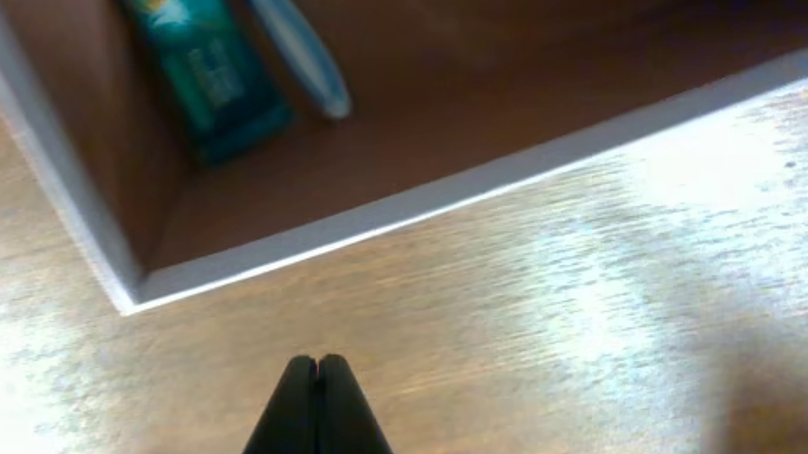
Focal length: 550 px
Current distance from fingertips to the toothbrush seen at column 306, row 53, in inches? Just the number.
4.7
